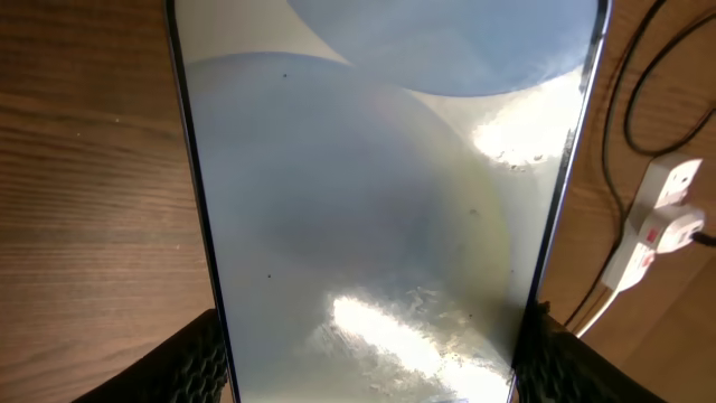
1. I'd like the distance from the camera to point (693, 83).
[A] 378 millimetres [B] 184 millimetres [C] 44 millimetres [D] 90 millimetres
A
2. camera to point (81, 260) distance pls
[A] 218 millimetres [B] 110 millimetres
A
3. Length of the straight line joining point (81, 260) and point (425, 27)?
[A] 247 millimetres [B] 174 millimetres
A
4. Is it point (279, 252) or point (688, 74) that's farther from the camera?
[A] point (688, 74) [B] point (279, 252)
A
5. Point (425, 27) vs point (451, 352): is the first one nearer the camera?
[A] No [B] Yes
B
